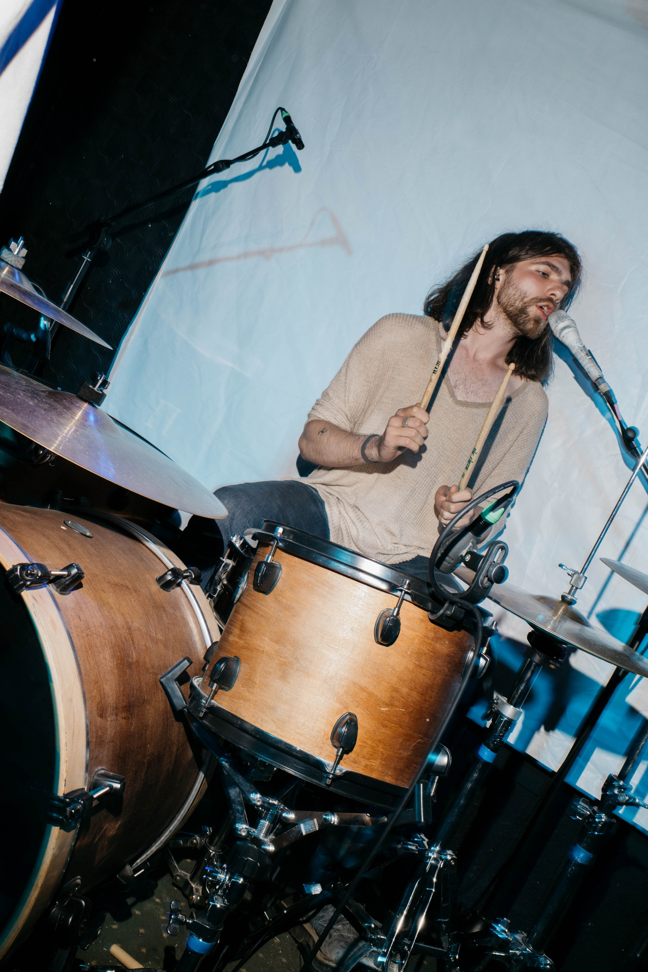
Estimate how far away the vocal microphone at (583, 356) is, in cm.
149.0
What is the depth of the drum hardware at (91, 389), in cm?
110.0
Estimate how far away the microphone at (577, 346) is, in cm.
149.0
